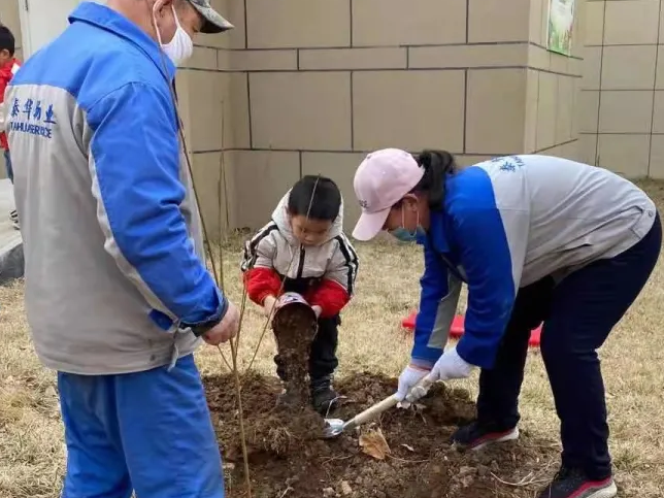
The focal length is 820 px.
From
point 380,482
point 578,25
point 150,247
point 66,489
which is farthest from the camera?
point 578,25

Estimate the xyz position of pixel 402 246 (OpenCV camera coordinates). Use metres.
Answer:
(0.61, -0.02, 6.97)

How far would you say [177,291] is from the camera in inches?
73.2

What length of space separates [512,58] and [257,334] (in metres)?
3.21

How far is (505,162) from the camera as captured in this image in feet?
8.83

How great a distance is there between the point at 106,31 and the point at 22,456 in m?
1.80

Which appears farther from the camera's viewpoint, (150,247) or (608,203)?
(608,203)

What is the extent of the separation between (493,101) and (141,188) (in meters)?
5.09

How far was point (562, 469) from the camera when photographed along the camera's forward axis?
278 centimetres

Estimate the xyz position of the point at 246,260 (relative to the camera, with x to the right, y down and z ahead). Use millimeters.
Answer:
(-346, 48, 3377)

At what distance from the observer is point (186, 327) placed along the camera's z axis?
6.63 feet

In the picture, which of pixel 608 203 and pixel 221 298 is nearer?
pixel 221 298

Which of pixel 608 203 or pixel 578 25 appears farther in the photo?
pixel 578 25

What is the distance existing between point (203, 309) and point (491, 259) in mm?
967

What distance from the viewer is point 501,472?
9.88 ft

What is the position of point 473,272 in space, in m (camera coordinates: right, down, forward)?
(0.44, 0.07, 2.49)

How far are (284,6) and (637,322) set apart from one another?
402cm

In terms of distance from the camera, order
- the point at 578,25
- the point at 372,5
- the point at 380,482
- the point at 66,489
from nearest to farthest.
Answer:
the point at 66,489 → the point at 380,482 → the point at 372,5 → the point at 578,25

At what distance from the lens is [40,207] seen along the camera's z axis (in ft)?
6.46

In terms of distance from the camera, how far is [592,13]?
1110 cm

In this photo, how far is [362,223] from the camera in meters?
2.59

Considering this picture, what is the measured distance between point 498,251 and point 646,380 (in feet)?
5.98

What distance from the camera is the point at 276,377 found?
3.98 metres
